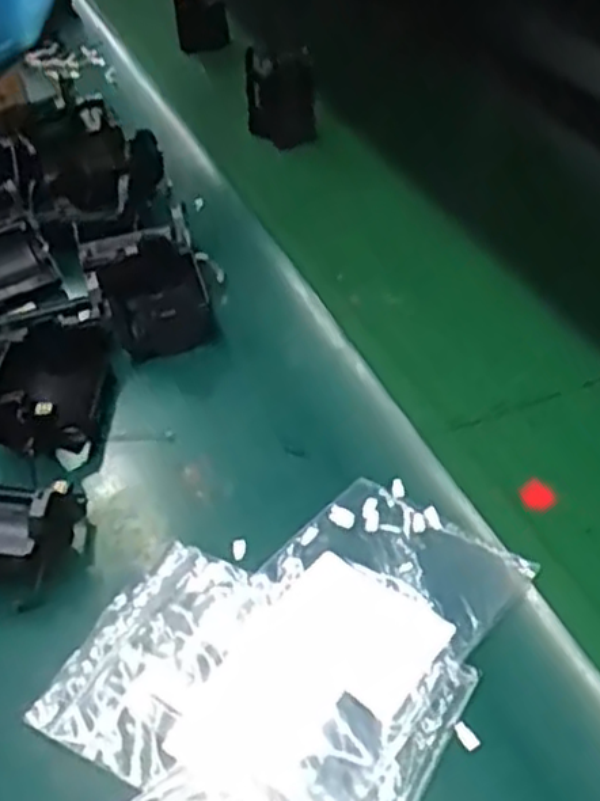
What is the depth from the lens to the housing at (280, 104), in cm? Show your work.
Edge pixels: (278, 55), (283, 150)
Actual span parallel to the image plane ≈ 7.5 cm
Span in the image = sqrt((283 - 278)^2 + (150 - 55)^2) = 95 px
Focal length ≈ 910 px
Depth = focal length * actual span / span in the image = 910 * 7.5 / 95 = 71.8 cm
